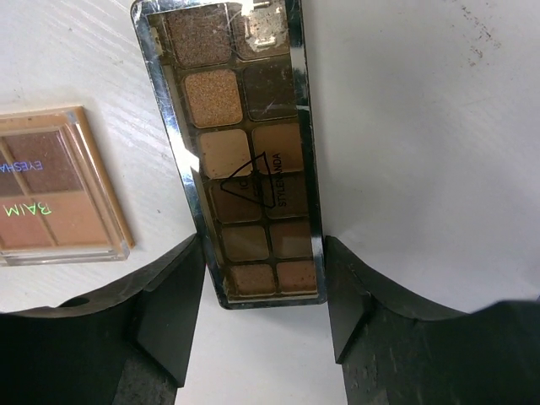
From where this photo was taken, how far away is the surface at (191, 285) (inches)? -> 4.7 inches
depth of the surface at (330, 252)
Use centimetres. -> 12.9 centimetres
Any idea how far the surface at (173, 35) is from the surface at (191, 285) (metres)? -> 0.085 metres
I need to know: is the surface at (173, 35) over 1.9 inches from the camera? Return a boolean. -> true
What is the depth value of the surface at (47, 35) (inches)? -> 4.4 inches
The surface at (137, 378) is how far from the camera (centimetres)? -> 7.7 centimetres
